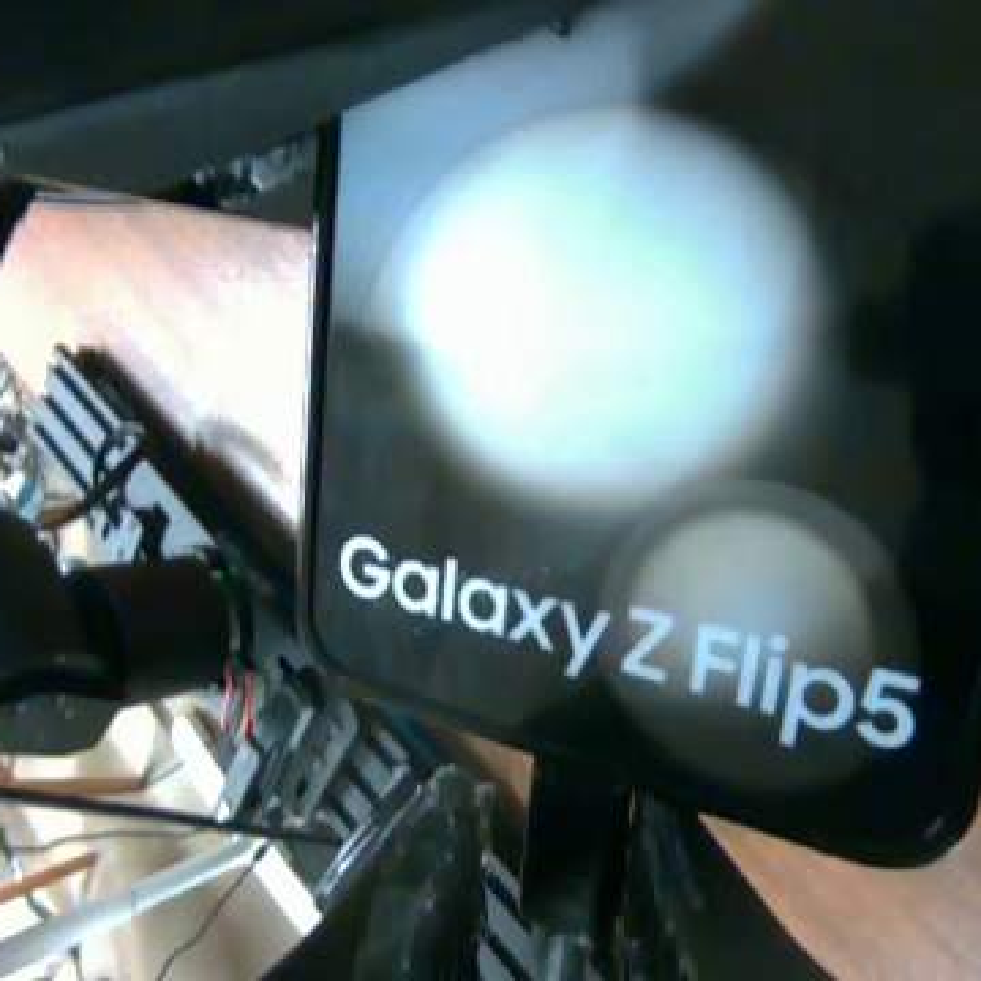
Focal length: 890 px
The phone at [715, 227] is the target. How far do I shift sideways and vertically to align in mm?
13 mm right and 60 mm up to line up with the phone.

Estimate depth: the phone. I need it in mm.
Looks like 72 mm.

